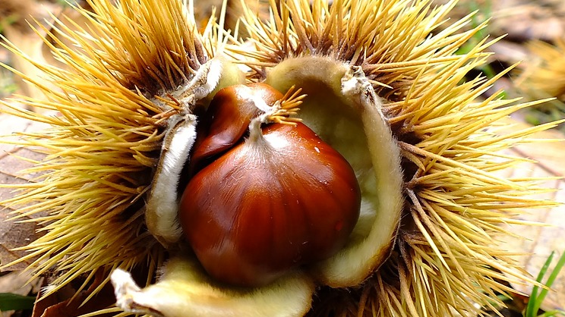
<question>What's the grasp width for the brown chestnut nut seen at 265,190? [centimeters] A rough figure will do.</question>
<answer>roughly 3 centimeters</answer>
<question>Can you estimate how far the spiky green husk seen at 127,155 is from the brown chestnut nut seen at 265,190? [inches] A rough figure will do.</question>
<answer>roughly 1 inch</answer>
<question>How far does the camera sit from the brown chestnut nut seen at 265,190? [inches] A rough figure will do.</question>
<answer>roughly 4 inches</answer>
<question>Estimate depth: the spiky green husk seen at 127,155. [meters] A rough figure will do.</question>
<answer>roughly 0.12 meters</answer>
